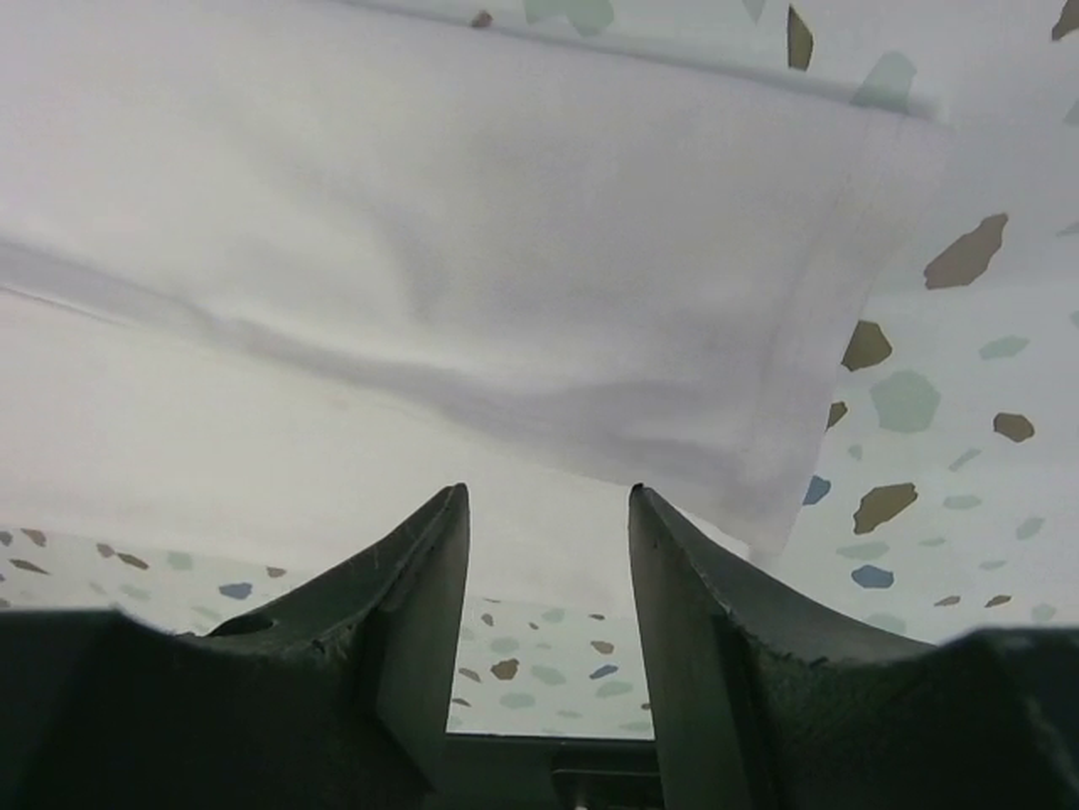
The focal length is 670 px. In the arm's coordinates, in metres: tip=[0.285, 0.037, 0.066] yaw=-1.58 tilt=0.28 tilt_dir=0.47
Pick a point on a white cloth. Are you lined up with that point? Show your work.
White cloth: pixel (601, 260)
Going straight down, the gripper lands at: (575, 354)
Error right in the picture ≈ 0.007 m
Error up in the picture ≈ 0.031 m
Picture right, in the arm's axes = (cos(yaw), sin(yaw)) = (cos(-1.58), sin(-1.58)) = (-0.009, -1.000)
Picture up, in the arm's axes = (-sin(yaw), cos(yaw)) = (1.000, -0.009)
Move = error right · picture right + error up · picture up = 0.007 · (-0.009, -1.000) + 0.031 · (1.000, -0.009) = (0.031, -0.007) m
Goal = tip + move = (0.285, 0.037) + (0.031, -0.007) = (0.316, 0.030) m
Distance to move = √(0.031² + (-0.007)²) = 0.032 m
Lined up (within 0.02 m)? 0.032 ≥ 0.02, so no
